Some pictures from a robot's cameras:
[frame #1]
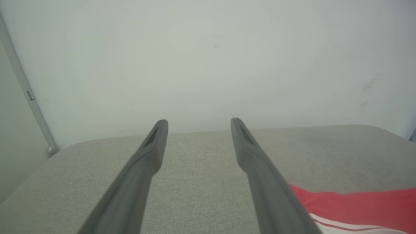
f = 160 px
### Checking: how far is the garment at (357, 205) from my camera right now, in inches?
10.1 inches

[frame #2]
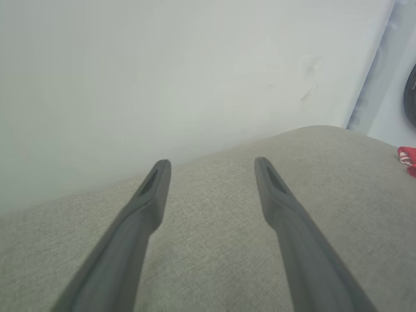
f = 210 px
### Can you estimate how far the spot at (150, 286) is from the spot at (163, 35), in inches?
14.4 inches

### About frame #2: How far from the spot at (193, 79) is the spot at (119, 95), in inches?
5.7 inches

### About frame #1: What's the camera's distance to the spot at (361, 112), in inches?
30.0 inches

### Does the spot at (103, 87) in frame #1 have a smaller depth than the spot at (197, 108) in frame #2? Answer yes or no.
no

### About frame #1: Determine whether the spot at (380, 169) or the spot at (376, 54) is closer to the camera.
the spot at (380, 169)

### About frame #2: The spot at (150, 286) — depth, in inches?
6.0 inches

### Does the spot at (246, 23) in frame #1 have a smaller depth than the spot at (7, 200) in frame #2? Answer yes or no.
no

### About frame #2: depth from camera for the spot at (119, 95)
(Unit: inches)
14.5 inches

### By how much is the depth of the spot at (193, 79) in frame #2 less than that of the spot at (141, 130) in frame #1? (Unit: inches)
9.2 inches

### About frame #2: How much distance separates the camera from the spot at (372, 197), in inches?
9.7 inches

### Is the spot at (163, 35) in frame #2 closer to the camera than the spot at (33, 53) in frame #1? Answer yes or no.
yes

